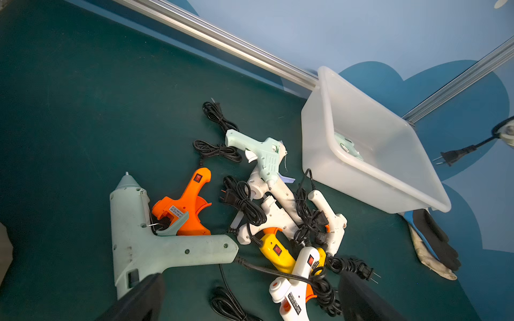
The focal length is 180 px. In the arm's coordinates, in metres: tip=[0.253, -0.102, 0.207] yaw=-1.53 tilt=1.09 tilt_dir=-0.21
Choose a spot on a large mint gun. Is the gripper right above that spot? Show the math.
Large mint gun: at (133, 239)
Where the gripper would land: (194, 282)
Offset right in the picture ≈ -0.079 m
Offset up in the picture ≈ 0.039 m
Picture right, in the arm's axes = (cos(yaw), sin(yaw)) = (cos(-1.53), sin(-1.53)) = (0.041, -0.999)
Picture up, in the arm's axes = (-sin(yaw), cos(yaw)) = (0.999, 0.041)
Move = offset right · picture right + offset up · picture up = -0.079 · (0.041, -0.999) + 0.039 · (0.999, 0.041) = (0.036, 0.081) m
Goal = tip + move = (0.253, -0.102) + (0.036, 0.081) = (0.289, -0.021) m
Length of the move = √(0.036² + 0.081²) = 0.089 m
Lined up (within 0.02 m)? 0.089 ≥ 0.02, so no
